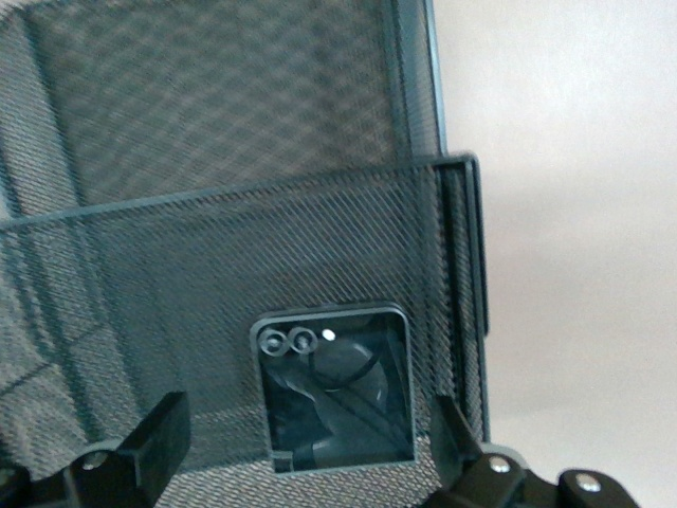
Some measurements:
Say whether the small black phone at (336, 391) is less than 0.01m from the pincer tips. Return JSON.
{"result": false}

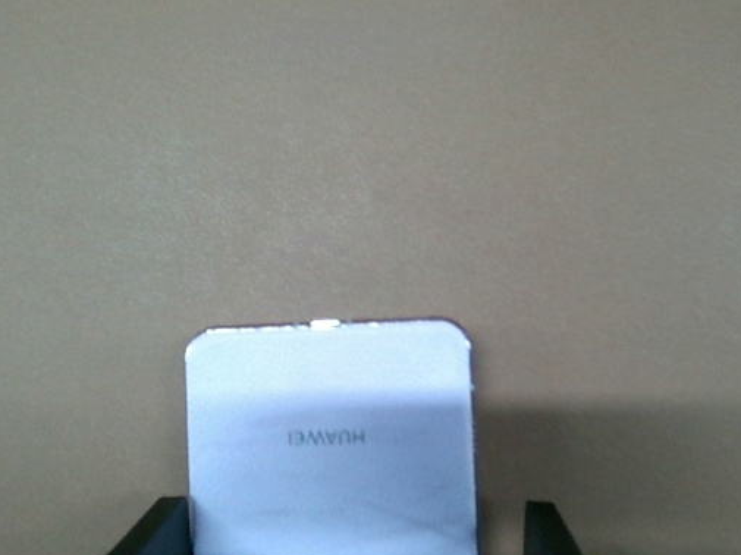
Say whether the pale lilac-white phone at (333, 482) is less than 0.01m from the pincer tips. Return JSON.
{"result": false}

